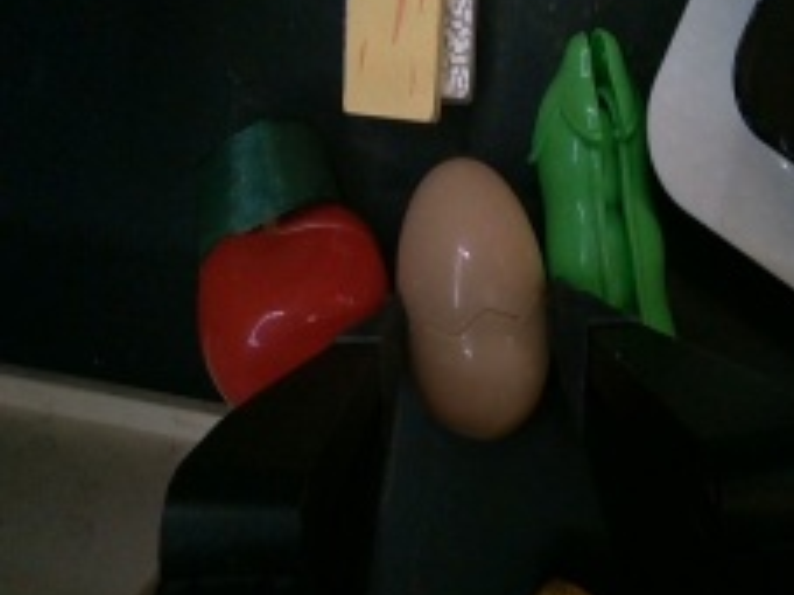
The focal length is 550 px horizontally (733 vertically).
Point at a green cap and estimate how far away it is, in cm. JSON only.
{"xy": [267, 176], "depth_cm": 15.9}
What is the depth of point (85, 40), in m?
0.203
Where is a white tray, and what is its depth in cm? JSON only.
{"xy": [753, 75], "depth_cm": 14.1}
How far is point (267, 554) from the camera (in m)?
0.071
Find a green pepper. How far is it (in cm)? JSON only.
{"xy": [603, 180], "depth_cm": 15.2}
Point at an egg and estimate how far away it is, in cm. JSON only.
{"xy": [470, 295], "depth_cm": 13.6}
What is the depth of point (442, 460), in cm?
18.9
